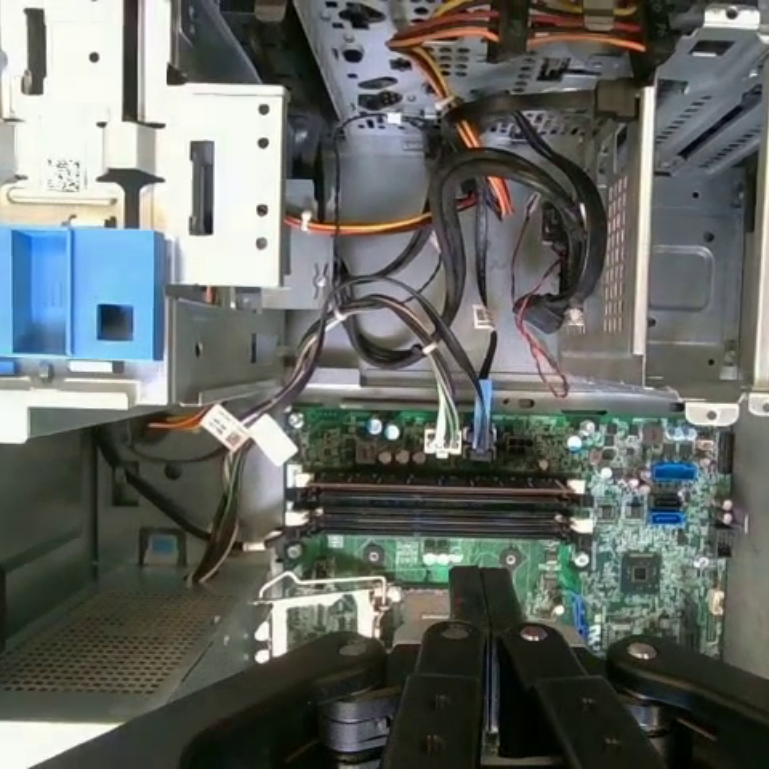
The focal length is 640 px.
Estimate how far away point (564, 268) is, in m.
0.301
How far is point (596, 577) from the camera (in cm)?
34.8
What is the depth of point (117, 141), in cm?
18.6
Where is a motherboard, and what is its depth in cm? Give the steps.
Location: (601, 508)
Edges: (296, 528), (731, 535)
Span in the image = √((731 − 296)² + (535 − 528)²) = 435 px
Physical span ≈ 23.1 cm
Depth = focal length × physical span ÷ span in the image = 640 × 23.1 ÷ 435 = 34.0 cm
